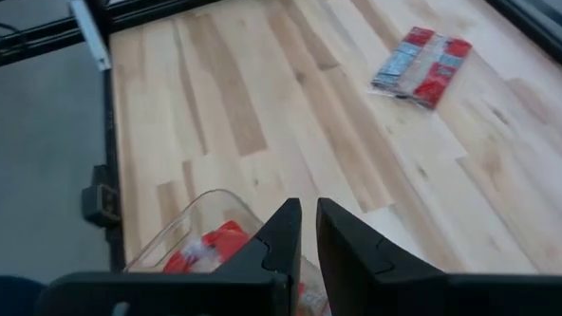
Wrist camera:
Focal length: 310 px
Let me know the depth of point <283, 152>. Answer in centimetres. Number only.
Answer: 46.2
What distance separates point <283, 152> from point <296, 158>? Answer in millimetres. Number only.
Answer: 22
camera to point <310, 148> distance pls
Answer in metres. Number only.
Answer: 0.461
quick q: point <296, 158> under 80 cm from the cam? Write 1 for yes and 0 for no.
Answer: 1
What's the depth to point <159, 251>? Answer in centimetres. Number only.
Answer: 40.6
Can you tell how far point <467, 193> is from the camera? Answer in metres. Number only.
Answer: 0.405
